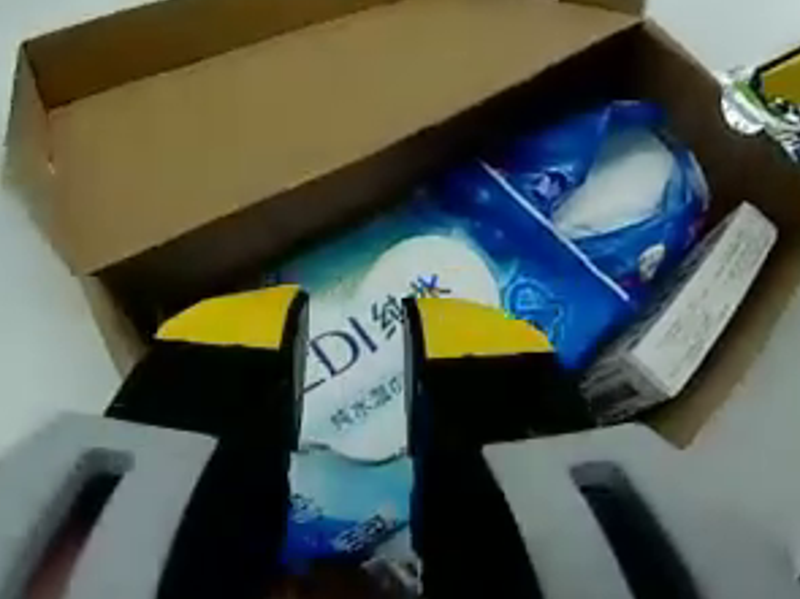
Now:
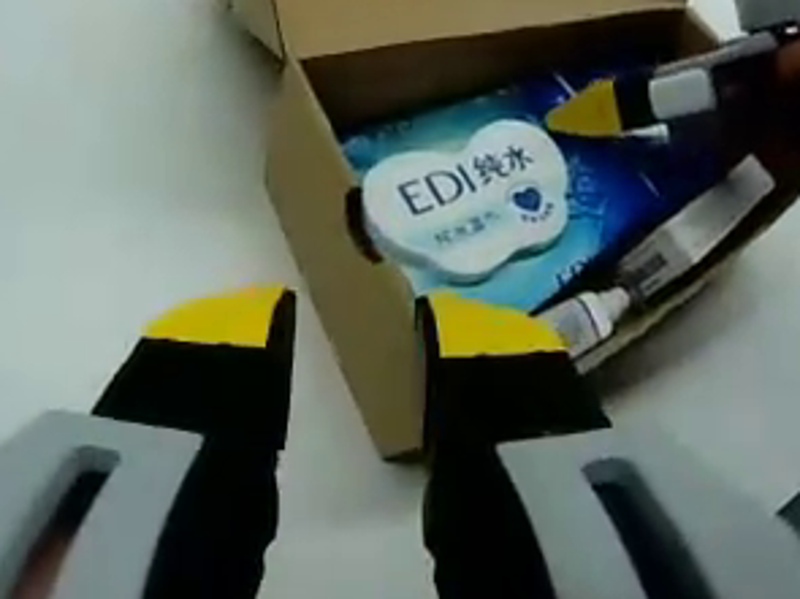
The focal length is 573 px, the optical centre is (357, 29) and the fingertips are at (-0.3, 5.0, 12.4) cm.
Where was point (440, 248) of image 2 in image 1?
[340, 432]
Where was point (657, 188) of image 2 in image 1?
[621, 285]
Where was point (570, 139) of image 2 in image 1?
[504, 243]
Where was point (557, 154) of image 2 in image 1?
[484, 270]
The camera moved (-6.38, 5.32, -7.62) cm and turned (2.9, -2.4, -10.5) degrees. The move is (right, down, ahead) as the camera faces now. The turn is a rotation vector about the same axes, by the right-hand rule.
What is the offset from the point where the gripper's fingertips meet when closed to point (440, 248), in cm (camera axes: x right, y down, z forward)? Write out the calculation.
Match in image 1: (340, 432)
Lens distortion: too large to triangulate
Depth ≈ 23.5 cm
Right of the camera ≈ 3.6 cm
Down from the camera ≈ 9.5 cm
From the fingertips = (right, down, depth) − fingertips = (3.6, 9.5, 23.5) − (-0.3, 5.0, 12.4) = (3.9, 4.5, 11.1) cm
Would the fingertips close on that exact spot? no
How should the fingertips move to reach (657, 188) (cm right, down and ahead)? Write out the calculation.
Match in image 1: (621, 285)
Lens distortion: too large to triangulate
Depth ≈ 27.5 cm
Right of the camera ≈ 16.5 cm
Down from the camera ≈ 8.7 cm
From the fingertips = (right, down, depth) − fingertips = (16.5, 8.7, 27.5) − (-0.3, 5.0, 12.4) = (16.8, 3.7, 15.1) cm
Would the fingertips close on that exact spot? no
